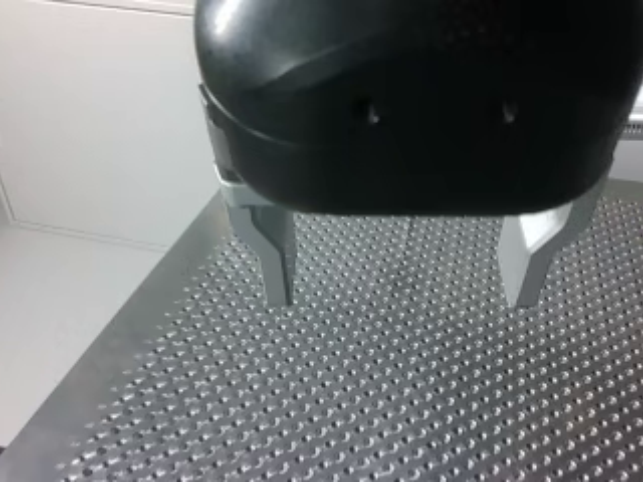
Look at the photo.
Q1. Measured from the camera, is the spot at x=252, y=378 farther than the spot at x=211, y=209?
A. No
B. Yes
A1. A. No

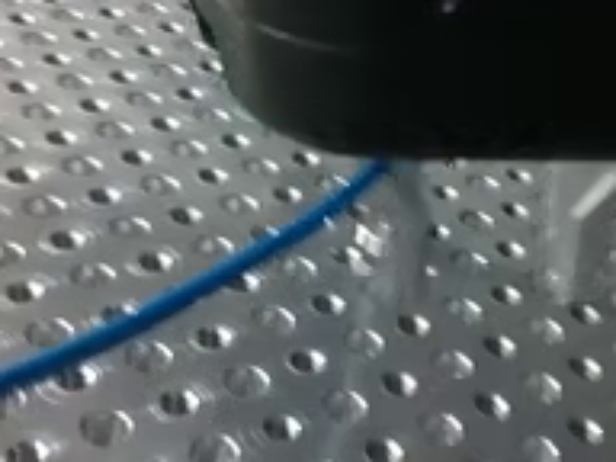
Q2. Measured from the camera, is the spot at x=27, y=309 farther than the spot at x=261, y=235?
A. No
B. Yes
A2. A. No

